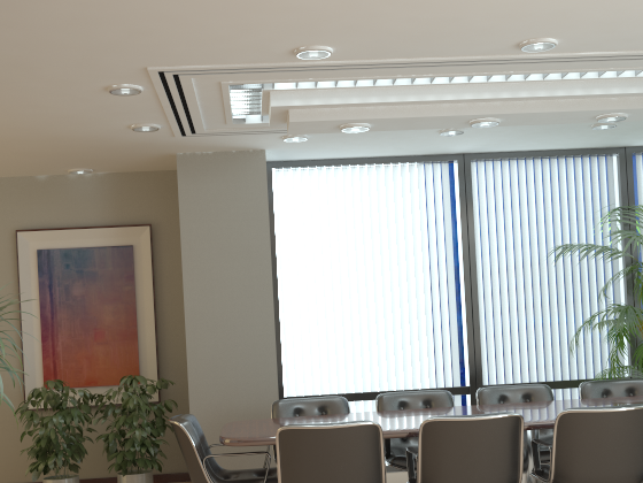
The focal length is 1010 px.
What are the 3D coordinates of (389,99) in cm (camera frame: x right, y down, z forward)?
(47, -96, 700)

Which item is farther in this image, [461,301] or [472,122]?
[461,301]

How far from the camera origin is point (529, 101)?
7.19 m

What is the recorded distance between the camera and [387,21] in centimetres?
549

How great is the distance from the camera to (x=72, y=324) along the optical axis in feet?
32.1

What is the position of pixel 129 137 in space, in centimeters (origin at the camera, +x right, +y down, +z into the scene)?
(-155, -83, 827)

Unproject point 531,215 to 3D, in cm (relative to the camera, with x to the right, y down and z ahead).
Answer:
(207, -25, 1002)

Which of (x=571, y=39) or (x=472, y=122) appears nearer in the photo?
(x=571, y=39)

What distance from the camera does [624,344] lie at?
9.16 m

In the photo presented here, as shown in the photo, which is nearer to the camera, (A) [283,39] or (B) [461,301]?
(A) [283,39]

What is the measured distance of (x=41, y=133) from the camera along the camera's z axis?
7950 millimetres

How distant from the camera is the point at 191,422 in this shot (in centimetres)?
719

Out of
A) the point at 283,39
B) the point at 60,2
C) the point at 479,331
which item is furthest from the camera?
the point at 479,331

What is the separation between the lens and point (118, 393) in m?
9.34

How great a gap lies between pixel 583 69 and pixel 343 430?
9.45 feet

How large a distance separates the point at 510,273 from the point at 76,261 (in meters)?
4.23

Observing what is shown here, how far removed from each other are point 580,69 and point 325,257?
374 cm

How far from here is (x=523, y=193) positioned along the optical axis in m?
10.0

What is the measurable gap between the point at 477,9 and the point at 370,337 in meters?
4.94

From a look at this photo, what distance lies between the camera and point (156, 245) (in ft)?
32.6

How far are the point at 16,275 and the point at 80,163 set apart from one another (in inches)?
53.0

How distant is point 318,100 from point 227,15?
1.79m

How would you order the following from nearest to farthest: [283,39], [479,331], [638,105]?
[283,39]
[638,105]
[479,331]
